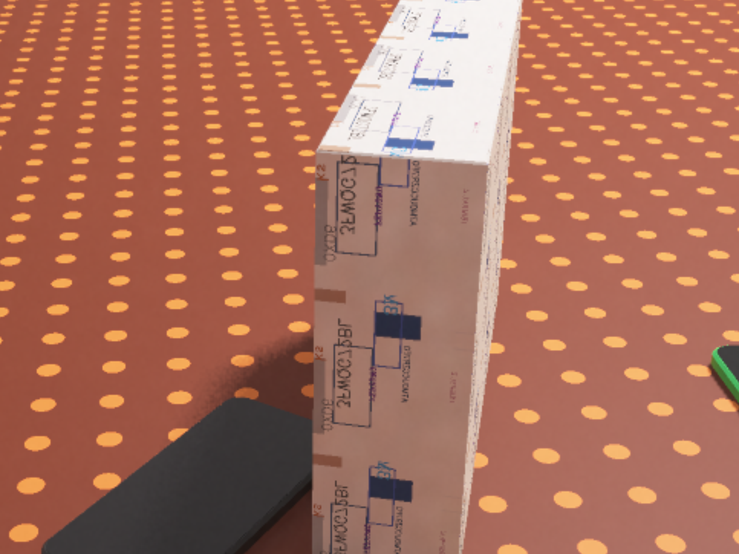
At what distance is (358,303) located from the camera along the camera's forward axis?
1.389 ft

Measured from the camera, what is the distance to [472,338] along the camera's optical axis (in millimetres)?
423

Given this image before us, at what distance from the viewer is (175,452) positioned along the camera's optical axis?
21.40 inches

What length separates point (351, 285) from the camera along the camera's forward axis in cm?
42.1

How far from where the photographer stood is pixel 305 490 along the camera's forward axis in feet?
1.736

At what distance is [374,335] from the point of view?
0.428m

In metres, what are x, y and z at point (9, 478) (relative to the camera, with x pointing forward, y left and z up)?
(0.535, 0.159, -0.089)

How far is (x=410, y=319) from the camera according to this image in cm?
42.3

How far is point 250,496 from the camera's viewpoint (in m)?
0.517

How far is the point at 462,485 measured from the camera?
1.475ft

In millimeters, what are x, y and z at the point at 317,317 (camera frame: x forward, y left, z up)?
(428, 18, -14)
